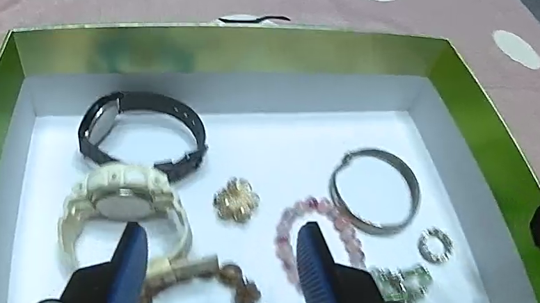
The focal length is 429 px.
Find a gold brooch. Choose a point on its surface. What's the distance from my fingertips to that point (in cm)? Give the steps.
Where the fingertips would meet: at (219, 235), depth ≈ 13.1 cm
Gold brooch: at (237, 198), depth ≈ 22.9 cm
Ahead = object depth - fingertip depth = 22.9 - 13.1 = 9.8 cm
Right of the fingertips ≈ 1.0 cm
Down from the fingertips ≈ 0.6 cm
Straight-line distance = √(ahead² + right² + down²) = √(9.8² + 1.0² + 0.6²) = 9.9 cm
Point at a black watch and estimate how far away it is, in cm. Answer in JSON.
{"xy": [144, 127], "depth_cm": 26.7}
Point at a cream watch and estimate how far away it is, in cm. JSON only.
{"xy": [122, 204], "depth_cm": 20.3}
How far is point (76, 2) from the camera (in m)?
0.355
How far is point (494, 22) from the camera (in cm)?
43.6
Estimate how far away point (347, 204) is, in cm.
24.5
